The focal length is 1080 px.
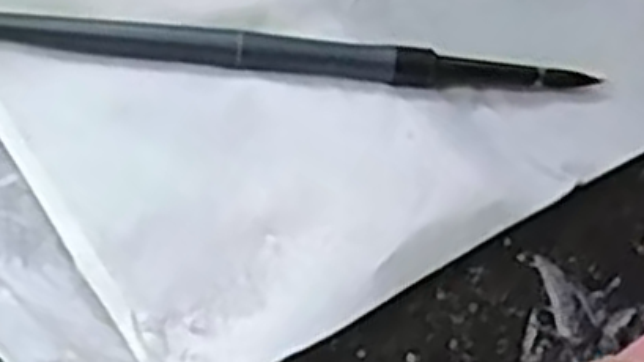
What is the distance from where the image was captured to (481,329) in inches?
9.28

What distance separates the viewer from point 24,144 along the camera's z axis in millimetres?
241

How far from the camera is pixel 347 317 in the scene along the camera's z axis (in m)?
0.229

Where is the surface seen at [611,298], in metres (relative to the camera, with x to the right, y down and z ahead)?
(0.064, 0.026, 0.242)

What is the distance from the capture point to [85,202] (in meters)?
0.235

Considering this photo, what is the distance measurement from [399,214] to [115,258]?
6.2 cm

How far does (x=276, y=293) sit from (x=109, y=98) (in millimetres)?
61

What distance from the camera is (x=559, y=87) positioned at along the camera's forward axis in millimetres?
262

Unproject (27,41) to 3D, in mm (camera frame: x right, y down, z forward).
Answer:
(-69, -33, 253)

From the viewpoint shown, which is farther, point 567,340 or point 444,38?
point 444,38

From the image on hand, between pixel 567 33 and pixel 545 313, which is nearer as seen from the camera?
pixel 545 313

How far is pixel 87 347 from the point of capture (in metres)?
0.222

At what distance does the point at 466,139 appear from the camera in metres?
0.252

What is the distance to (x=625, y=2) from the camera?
0.889 ft

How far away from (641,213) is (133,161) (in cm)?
11.7

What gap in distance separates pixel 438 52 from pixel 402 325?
0.069m

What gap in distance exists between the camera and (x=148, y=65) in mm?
253

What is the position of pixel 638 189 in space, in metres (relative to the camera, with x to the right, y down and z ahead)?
(0.073, 0.002, 0.254)

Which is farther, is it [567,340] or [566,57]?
[566,57]

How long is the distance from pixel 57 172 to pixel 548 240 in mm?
111

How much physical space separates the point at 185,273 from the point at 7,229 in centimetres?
4.2
